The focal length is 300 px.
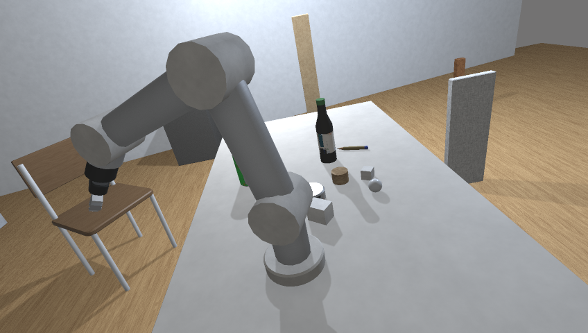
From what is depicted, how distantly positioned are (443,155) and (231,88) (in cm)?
244.4

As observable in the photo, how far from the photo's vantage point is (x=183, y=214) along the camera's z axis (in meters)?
2.451

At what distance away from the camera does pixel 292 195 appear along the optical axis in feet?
1.932

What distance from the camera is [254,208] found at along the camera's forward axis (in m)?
0.577

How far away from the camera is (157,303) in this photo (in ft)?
5.535

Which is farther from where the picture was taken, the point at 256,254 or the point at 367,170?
the point at 367,170

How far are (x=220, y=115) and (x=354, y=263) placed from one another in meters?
0.426

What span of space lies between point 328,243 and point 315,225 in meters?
0.077

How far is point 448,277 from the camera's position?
599 mm

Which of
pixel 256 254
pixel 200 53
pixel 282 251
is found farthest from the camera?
pixel 256 254

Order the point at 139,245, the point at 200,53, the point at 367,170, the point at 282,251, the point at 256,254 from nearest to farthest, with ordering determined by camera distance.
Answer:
the point at 200,53
the point at 282,251
the point at 256,254
the point at 367,170
the point at 139,245

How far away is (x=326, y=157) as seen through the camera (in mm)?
1099

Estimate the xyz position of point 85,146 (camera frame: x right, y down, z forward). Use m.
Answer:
(-0.468, -0.046, 0.685)

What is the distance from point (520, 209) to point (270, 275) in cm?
182.9

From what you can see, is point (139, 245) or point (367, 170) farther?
point (139, 245)

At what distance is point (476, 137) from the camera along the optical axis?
6.472ft

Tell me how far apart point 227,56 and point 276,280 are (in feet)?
1.496

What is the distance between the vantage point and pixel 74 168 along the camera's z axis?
6.124ft

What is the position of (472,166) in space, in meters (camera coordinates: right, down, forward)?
(1.213, -0.002, 2.070)

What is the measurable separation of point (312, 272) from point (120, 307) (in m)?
1.578

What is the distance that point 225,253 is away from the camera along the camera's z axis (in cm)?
77.8

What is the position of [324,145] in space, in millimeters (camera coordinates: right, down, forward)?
(109, -75, 1076)
